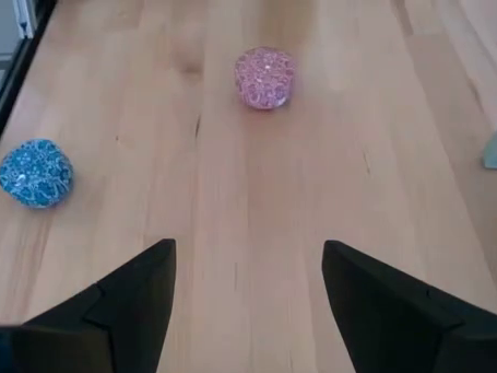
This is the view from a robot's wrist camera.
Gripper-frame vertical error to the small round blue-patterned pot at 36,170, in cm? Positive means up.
-3.6
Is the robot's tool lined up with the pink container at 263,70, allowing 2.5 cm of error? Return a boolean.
False
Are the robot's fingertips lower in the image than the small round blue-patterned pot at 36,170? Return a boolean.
True
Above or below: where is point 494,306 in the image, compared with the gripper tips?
Below
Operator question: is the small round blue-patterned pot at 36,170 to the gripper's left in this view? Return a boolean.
True
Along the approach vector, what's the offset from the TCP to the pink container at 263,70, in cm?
28.0
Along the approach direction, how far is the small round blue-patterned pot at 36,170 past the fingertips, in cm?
21.4
